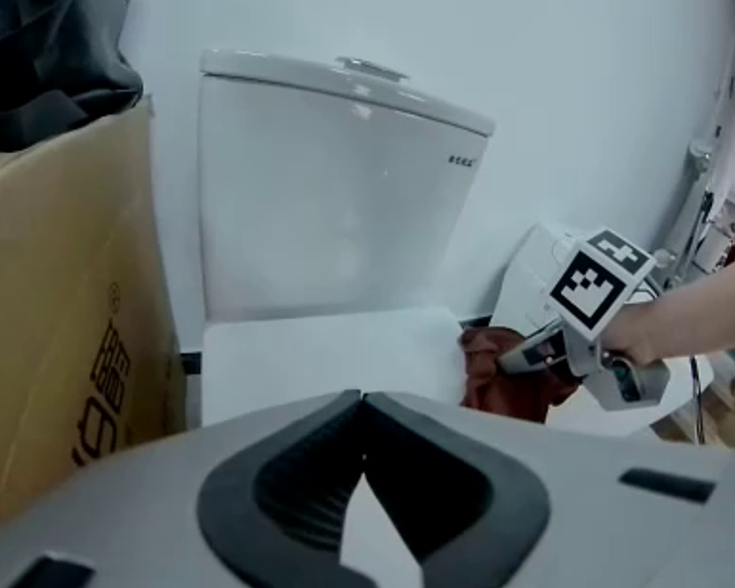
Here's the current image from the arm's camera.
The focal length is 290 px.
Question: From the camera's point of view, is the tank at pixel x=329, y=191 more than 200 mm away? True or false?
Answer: true

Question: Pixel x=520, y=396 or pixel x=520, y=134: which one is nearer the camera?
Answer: pixel x=520, y=396

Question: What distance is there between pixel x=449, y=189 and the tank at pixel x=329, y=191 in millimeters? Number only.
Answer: 166

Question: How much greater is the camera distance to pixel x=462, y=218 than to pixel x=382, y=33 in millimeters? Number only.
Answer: 337

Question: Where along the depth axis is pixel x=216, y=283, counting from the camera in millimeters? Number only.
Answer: 325

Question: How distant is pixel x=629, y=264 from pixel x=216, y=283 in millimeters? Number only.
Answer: 426

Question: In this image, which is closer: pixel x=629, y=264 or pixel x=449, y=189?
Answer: pixel x=629, y=264

